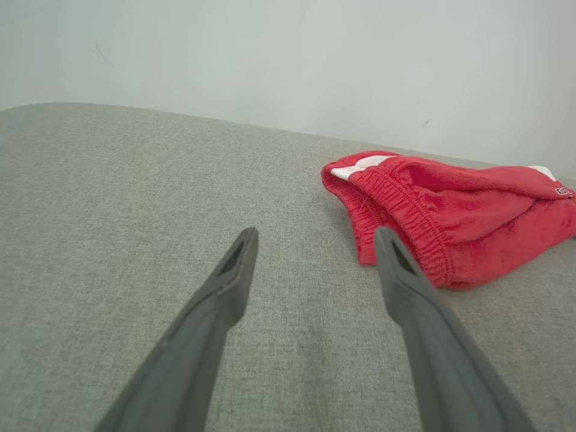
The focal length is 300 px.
### Given the spot at (87, 251) and the spot at (160, 17), return the one closer to the camera.
spot at (87, 251)

